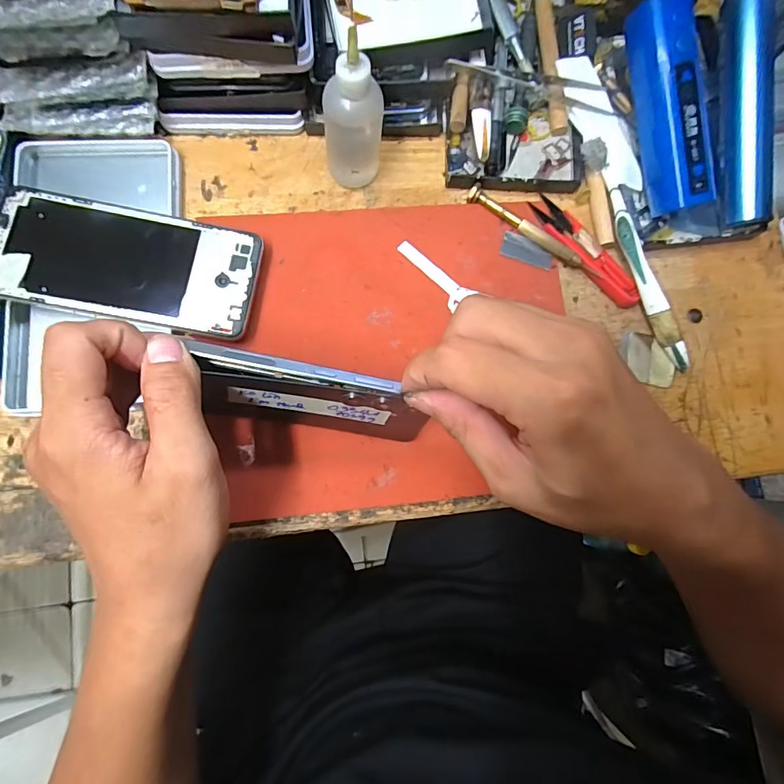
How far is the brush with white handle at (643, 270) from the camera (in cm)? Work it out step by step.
Opposite edges: (611, 190), (682, 372)
Physical span across the line of sight ≈ 13.5 cm
Span in the image = sqrt((682 - 611)^2 + (372 - 190)^2) = 195 px
Focal length ≈ 450 px
Distance = focal length * physical span / span in the image = 450 * 13.5 / 195 = 31.2 cm
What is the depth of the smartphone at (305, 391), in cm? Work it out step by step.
Opposite edges: (201, 374), (427, 420)
Physical span across the line of sight ≈ 13.0 cm
Span in the image = sqrt((427 - 201)^2 + (420 - 374)^2) = 231 px
Distance = focal length * physical span / span in the image = 450 * 13.0 / 231 = 25.3 cm
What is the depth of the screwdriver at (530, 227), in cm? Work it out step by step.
Opposite edges: (469, 190), (580, 268)
Physical span across the line of sight ≈ 9.5 cm
Span in the image = sqrt((580 - 469)^2 + (268 - 190)^2) = 136 px
Distance = focal length * physical span / span in the image = 450 * 9.5 / 136 = 31.4 cm
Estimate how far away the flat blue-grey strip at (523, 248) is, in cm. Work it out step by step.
Opposite edges: (501, 242), (553, 260)
Physical span across the line of sight ≈ 3.8 cm
Span in the image = sqrt((553 - 501)^2 + (260 - 242)^2) = 55 px
Distance = focal length * physical span / span in the image = 450 * 3.8 / 55 = 31.1 cm
